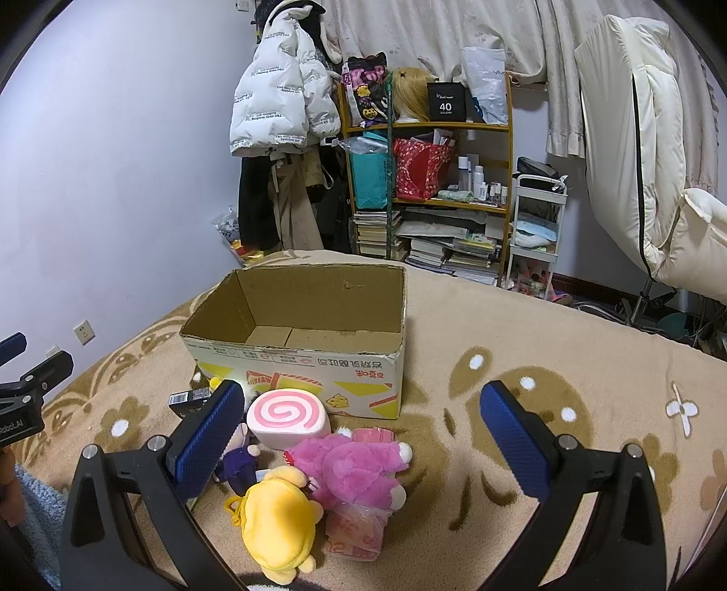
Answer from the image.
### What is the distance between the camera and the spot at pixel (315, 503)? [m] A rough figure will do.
0.19m

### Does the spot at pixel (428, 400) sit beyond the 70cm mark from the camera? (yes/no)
no

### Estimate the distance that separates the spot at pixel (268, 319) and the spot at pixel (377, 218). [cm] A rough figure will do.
85cm

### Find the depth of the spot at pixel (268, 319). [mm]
424mm

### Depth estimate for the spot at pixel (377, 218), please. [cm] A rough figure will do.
116cm

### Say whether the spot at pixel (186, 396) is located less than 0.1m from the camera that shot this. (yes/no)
no

